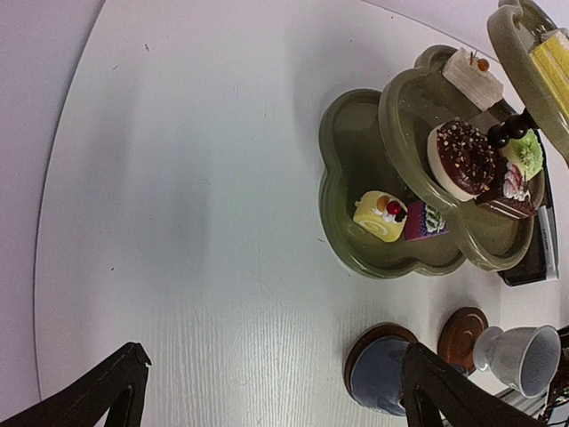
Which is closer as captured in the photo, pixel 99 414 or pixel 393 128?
pixel 99 414

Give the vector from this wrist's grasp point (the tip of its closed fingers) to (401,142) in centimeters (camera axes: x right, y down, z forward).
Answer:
(9.7, -10.3, 12.3)

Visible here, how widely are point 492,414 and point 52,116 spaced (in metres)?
0.430

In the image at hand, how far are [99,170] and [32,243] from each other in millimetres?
113

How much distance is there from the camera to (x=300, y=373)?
0.990 ft

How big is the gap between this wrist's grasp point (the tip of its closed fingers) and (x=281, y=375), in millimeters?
241

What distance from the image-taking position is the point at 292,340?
1.009 feet

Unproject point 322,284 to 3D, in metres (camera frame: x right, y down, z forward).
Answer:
(0.051, 0.084, 0.328)

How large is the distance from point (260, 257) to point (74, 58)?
1.164ft

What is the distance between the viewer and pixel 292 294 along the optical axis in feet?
1.043

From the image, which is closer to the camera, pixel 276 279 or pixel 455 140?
pixel 455 140

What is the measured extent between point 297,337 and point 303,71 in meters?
0.332

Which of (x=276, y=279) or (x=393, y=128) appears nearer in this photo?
(x=393, y=128)

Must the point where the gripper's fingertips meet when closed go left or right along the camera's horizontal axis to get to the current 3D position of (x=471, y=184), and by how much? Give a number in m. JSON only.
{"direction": "right", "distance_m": 0.154}

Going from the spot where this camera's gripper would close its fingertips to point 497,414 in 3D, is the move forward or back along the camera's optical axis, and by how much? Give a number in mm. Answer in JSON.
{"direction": "back", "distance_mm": 47}

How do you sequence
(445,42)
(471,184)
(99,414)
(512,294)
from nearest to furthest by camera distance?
(99,414), (471,184), (512,294), (445,42)

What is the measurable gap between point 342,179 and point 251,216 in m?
0.118

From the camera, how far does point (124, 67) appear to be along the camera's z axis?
0.320 m

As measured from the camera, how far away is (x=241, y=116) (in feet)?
1.130

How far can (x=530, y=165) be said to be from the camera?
233 mm

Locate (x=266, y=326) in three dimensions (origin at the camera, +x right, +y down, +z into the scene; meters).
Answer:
(-0.010, 0.124, 0.304)

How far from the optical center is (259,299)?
1.011ft

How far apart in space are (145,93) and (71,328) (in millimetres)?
278

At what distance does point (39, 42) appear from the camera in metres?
0.295

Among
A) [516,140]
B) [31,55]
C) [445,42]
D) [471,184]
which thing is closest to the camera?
[471,184]

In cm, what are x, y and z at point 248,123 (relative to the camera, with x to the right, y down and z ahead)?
(-3.2, -10.0, 34.5)

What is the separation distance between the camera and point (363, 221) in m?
0.333
